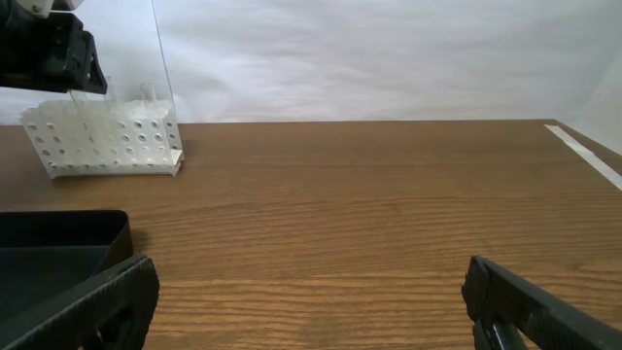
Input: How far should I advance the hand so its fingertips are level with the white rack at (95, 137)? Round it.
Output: ~12 in.
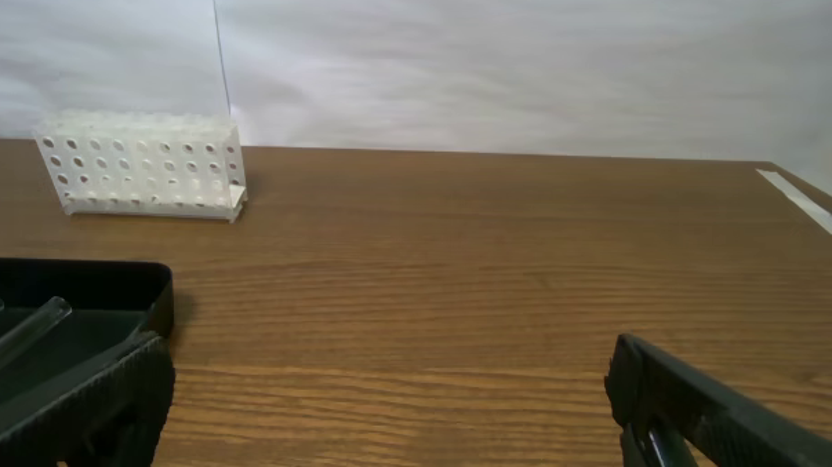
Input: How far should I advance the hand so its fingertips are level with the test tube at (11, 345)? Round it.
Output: ~5 in.
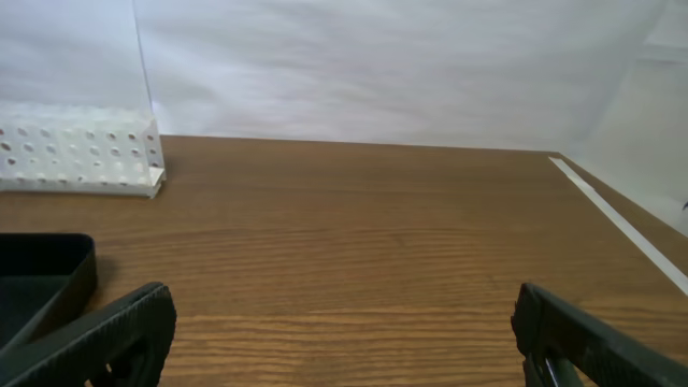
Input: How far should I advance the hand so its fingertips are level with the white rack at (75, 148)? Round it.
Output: ~11 in.
